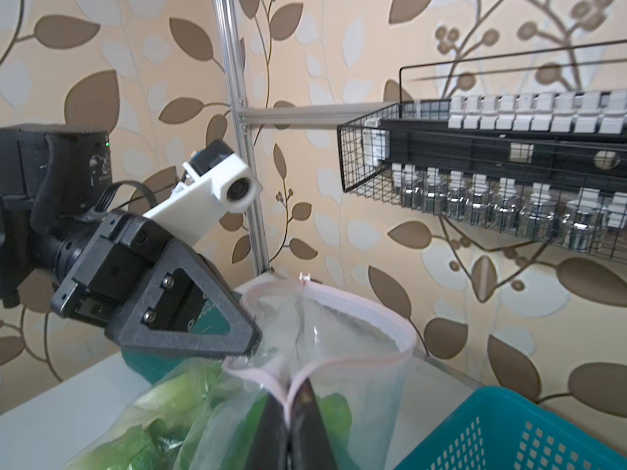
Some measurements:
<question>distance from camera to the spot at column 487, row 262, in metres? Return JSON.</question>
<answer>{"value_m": 0.525}</answer>
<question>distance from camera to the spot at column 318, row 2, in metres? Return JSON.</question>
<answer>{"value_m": 0.579}</answer>
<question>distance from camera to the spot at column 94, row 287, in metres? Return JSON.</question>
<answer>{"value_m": 0.179}</answer>
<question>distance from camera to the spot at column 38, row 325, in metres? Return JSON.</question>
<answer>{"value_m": 0.632}</answer>
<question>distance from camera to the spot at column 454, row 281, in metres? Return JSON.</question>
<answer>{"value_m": 0.572}</answer>
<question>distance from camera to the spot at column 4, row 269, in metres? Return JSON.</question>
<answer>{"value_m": 0.213}</answer>
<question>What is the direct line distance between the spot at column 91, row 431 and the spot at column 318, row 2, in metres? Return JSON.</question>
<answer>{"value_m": 0.810}</answer>
